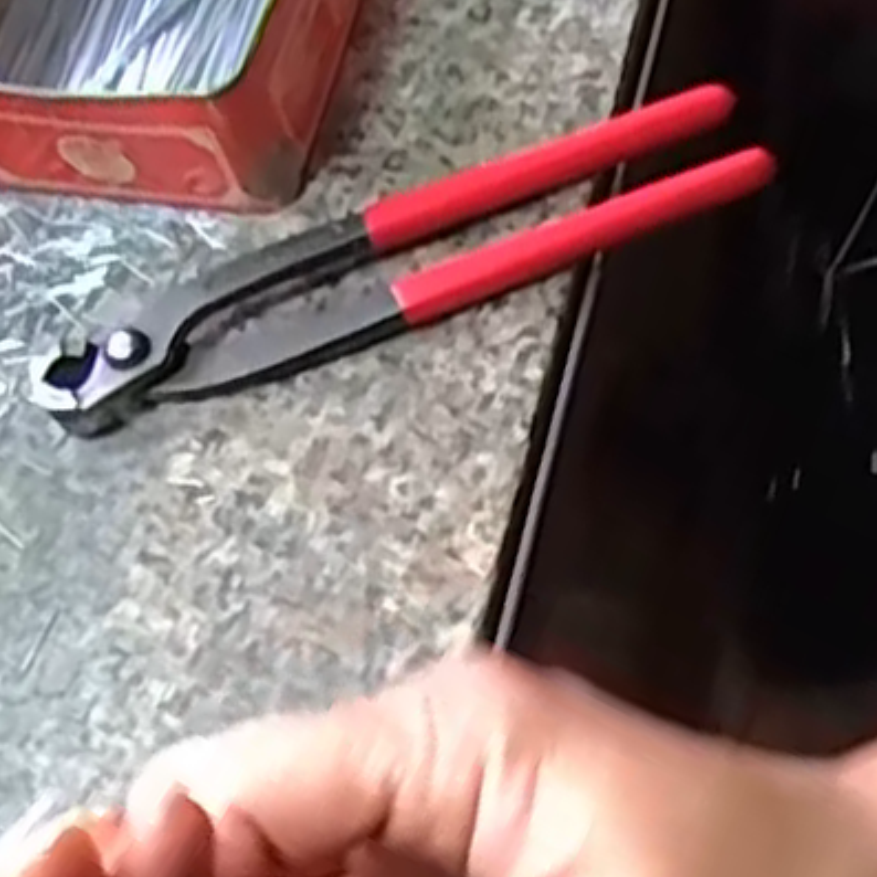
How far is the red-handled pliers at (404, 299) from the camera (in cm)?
38.2
